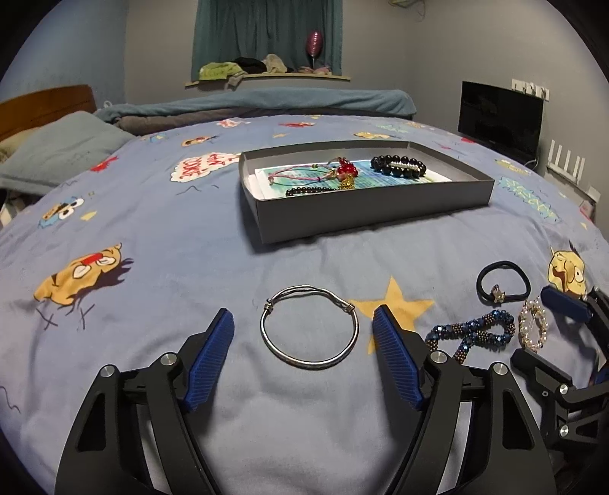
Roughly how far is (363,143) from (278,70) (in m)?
2.24

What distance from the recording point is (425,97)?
1731 millimetres

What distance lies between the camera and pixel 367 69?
6.103 ft

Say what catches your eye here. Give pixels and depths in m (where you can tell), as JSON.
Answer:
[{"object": "grey tray", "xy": [365, 208], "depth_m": 0.180}, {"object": "black monitor", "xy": [499, 117]}, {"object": "red charm bracelet", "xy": [335, 173]}, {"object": "blue cartoon bedspread", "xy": [152, 247], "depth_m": 0.177}, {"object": "black bead bracelet", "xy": [398, 166]}, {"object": "thin dark bead strand", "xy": [310, 190]}]

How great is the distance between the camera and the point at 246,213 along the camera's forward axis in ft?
0.73

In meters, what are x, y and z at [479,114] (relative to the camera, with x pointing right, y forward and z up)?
(1.250, 1.108, 0.980)

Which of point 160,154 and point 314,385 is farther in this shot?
point 160,154

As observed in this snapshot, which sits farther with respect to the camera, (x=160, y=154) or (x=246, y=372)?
(x=160, y=154)

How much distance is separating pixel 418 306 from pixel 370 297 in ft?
0.10

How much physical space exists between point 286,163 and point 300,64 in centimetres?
282.3

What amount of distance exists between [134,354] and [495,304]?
22.2cm

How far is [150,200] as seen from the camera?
0.26 metres

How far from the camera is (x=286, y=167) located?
0.32 m

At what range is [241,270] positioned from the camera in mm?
154

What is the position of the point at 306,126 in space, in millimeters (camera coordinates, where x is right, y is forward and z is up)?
(7, 689, 405)

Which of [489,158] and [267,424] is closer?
[267,424]

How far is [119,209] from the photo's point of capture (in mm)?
238

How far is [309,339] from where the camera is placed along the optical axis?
11.1cm
